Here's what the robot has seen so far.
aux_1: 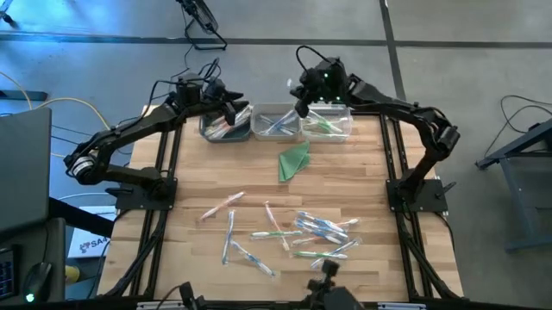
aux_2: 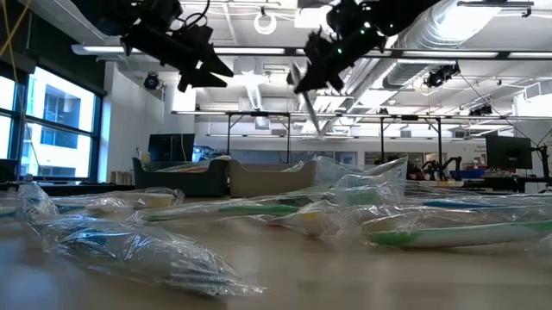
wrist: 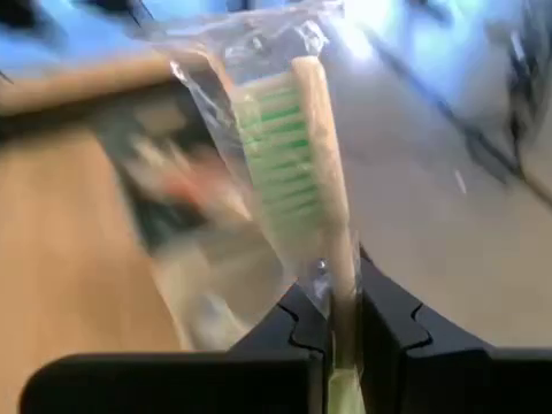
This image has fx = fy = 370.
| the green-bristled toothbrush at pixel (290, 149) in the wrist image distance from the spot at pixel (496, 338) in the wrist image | 137 centimetres |
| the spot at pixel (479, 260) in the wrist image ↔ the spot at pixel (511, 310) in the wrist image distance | 20 centimetres |
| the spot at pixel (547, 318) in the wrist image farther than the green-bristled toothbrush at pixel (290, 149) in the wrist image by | 111 centimetres |
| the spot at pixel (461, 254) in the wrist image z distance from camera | 136 centimetres |
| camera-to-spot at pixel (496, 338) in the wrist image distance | 116 centimetres |
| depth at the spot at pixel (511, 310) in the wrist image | 121 centimetres |
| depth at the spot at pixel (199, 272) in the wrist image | 33 centimetres |
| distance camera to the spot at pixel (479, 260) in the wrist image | 134 centimetres |
